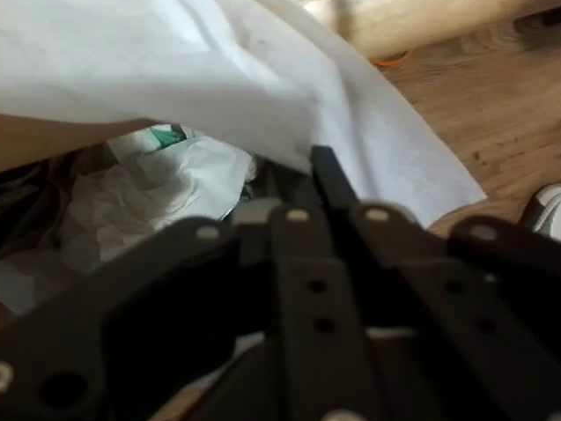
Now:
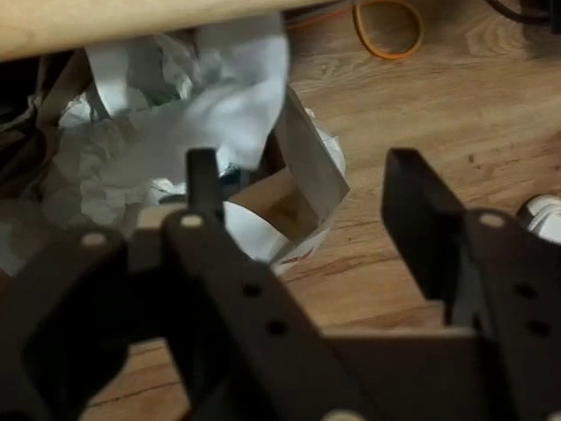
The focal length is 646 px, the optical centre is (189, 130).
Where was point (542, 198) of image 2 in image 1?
[551, 188]
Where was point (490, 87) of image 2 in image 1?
[488, 83]
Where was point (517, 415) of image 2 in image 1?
on the gripper
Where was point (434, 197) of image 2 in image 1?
on the gripper
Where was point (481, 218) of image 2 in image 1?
on the gripper
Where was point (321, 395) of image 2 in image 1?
on the gripper
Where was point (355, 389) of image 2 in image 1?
on the gripper
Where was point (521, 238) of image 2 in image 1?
on the gripper
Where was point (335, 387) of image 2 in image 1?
on the gripper
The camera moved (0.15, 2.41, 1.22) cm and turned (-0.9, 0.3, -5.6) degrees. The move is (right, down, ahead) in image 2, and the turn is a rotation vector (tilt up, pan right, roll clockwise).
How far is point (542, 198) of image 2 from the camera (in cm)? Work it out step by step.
In image 1: (551, 188)
Lens distortion: small
Without the rotation = (551, 188) rotated by (0.9, -0.3, 5.6) degrees = (539, 212)
Shift in y = 212 - 198 = 14 px
Pixels from centre = 212 - 130 = 82 px
Depth = (focal length * move down - pixels from centre * move ahead) / shift = (646 * 2.41 - 82 * 1.22) / 14 = (1556.86 - 100.04) / 14 = 1456.82 / 14 = 104.1 cm
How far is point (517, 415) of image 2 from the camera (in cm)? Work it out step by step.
In image 1: it moves with the camera, so can't triangulate
Estimated depth ~ 7.4 cm
